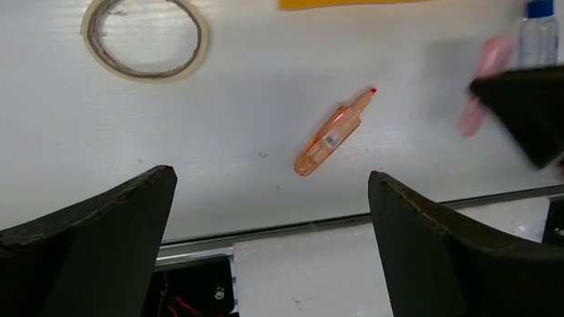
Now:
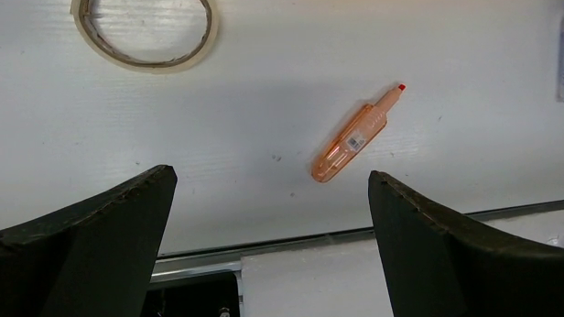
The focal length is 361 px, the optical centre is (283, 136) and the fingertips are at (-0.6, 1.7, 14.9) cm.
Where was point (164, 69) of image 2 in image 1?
[161, 79]
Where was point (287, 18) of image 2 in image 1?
[269, 32]
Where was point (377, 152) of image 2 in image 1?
[353, 148]
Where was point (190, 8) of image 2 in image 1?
[183, 26]
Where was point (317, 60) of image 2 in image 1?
[296, 68]
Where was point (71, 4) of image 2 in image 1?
[81, 25]
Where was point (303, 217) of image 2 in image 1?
[288, 207]
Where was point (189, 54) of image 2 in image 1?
[183, 66]
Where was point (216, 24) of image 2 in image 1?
[205, 39]
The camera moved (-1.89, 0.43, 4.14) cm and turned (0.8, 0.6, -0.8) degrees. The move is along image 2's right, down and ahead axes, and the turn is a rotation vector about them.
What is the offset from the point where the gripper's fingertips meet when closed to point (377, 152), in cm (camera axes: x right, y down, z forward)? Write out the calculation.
In image 1: (353, 148)
Lens distortion: small
With the camera's turn undone = (353, 148) rotated by (-0.8, -0.6, 0.8) degrees = (349, 154)
Disparity in x = 349 − 377 = -28 px
Pixels from centre = 349 − 283 = 66 px
Depth = (focal length × move right − pixels from centre × move ahead) / disparity = (361 × (-1.89) − 66 × 4.14) / (-28) = (-682.29 − 273.24) / (-28) = -955.53 / (-28) = 34.1 cm
Right of the camera = (x − centre x) × depth / focal length = (377 − 283) × 34.1 / 361 = 8.9 cm
Down from the camera = (y − centre y) × depth / focal length = (152 − 136) × 34.1 / 361 = 1.5 cm
Offset = (right, down, depth) − fingertips = (8.9, 1.5, 34.1) − (-0.6, 1.7, 14.9) = (9.5, -0.2, 19.2) cm
Between the fingers? no
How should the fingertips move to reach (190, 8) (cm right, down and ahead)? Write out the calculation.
In image 1: (183, 26)
Lens distortion: small
With the camera's turn undone = (183, 26) rotated by (-0.8, -0.6, 0.8) degrees = (181, 30)
Disparity in y = 30 − 8 = 22 px
Pixels from centre = 30 − 136 = -106 px
Depth = (focal length × move down − pixels from centre × move ahead) / disparity = (361 × 0.43 − (-106) × 4.14) / 22 = (155.23 − (-438.84)) / 22 = 594.07 / 22 = 27.0 cm
Right of the camera = (x − centre x) × depth / focal length = (190 − 283) × 27.0 / 361 = -7.0 cm
Down from the camera = (y − centre y) × depth / focal length = (8 − 136) × 27.0 / 361 = -9.6 cm
Offset = (right, down, depth) − fingertips = (-7.0, -9.6, 27.0) − (-0.6, 1.7, 14.9) = (-6.4, -11.3, 12.1) cm
Between the fingers? no
